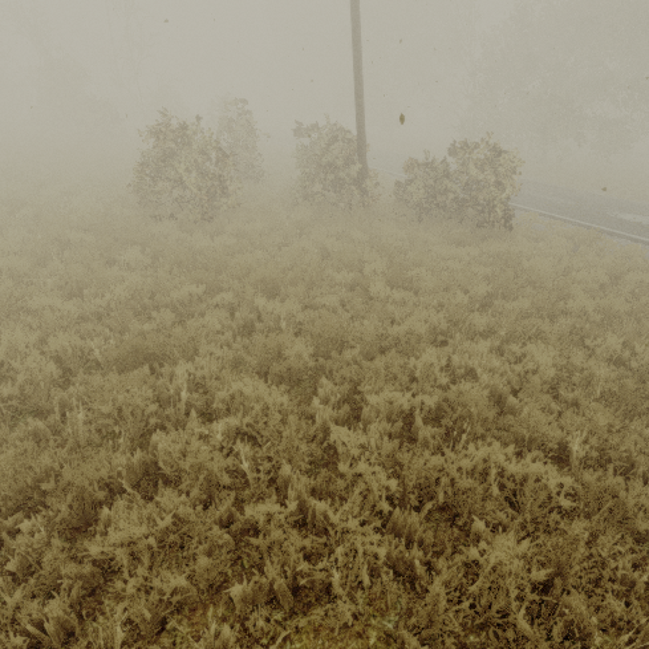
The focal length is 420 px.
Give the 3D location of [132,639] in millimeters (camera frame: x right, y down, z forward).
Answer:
(-1370, 2257, 3250)

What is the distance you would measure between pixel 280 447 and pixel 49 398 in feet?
9.95

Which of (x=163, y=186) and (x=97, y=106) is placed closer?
(x=163, y=186)

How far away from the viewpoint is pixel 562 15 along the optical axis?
26.1 metres

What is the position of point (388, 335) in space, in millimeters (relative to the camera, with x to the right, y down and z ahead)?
(1049, 161, 6817)

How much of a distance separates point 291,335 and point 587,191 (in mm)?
20364

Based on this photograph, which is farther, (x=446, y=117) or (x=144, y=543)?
(x=446, y=117)

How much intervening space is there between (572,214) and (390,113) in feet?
98.8

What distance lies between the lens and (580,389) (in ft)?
17.8

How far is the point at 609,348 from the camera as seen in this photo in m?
6.32

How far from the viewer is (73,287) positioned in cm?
789

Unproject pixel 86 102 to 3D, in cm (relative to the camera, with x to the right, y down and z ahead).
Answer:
(-1502, -1417, 2766)

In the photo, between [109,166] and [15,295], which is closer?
[15,295]

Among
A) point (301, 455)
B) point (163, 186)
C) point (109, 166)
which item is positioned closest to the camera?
point (301, 455)

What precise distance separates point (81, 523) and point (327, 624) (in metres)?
2.39

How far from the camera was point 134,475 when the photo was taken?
14.7 feet

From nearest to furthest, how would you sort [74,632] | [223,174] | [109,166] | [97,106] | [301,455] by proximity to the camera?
[74,632] < [301,455] < [223,174] < [109,166] < [97,106]

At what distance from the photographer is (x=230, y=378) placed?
501cm

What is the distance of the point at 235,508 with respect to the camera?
156 inches

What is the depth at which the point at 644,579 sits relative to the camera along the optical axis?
3480 millimetres

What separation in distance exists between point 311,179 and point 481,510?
12057mm

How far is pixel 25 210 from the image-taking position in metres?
11.2
